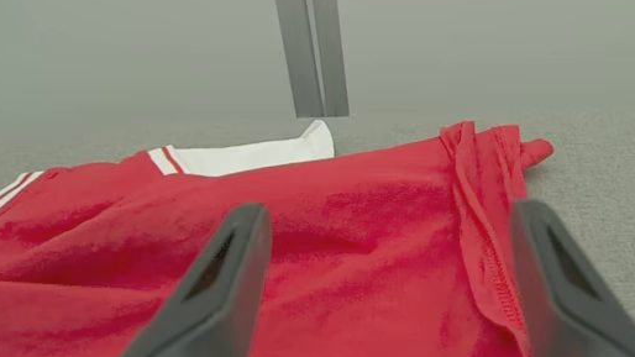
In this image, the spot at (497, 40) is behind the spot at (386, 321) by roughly 452 mm.
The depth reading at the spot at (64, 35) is 852 mm.
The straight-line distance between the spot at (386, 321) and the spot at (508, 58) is 547 mm.
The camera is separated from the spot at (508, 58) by 737 mm.
